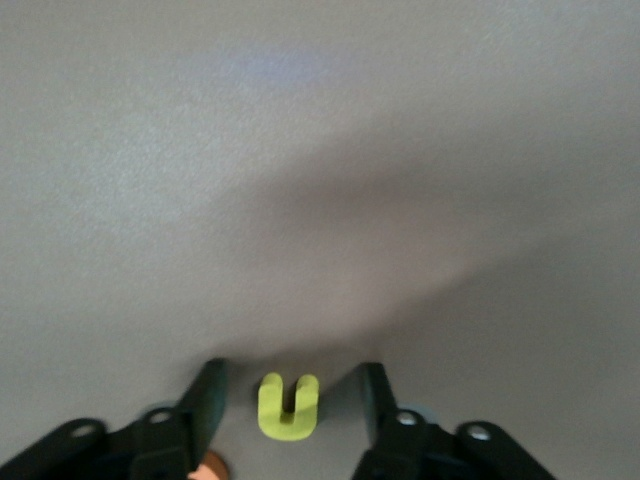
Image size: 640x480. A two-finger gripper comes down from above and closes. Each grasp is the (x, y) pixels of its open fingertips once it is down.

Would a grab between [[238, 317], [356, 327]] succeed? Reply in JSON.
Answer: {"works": false, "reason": "misses"}

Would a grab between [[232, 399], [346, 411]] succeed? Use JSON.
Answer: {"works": true}

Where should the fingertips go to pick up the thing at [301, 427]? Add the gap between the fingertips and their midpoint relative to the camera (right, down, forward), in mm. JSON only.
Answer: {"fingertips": [[232, 399], [346, 409]], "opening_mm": 46, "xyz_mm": [-13, 65, 154]}

